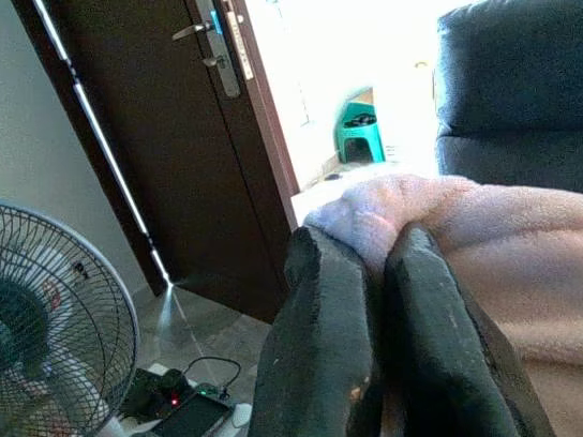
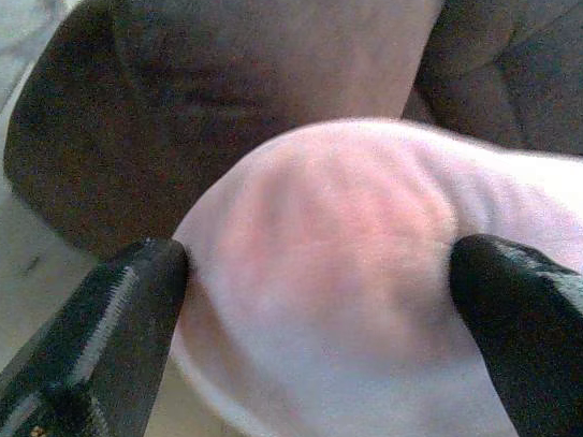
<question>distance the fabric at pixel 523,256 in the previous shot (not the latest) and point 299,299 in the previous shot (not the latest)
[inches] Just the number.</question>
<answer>2.2</answer>
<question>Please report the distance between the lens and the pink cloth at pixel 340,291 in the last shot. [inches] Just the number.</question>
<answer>3.5</answer>
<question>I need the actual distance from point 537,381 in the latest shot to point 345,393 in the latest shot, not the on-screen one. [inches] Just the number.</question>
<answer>1.5</answer>
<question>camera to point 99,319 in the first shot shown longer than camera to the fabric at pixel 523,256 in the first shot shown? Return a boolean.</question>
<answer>true</answer>
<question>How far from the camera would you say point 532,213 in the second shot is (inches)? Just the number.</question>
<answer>4.1</answer>
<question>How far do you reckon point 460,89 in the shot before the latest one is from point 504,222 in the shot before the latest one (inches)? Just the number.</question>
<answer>25.8</answer>
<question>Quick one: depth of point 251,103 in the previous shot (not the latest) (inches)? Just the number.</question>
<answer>41.2</answer>
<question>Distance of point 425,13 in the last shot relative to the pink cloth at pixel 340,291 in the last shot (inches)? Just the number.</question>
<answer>15.4</answer>
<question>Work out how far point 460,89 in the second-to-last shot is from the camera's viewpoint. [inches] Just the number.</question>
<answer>26.6</answer>
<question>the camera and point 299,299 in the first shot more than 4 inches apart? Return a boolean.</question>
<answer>false</answer>
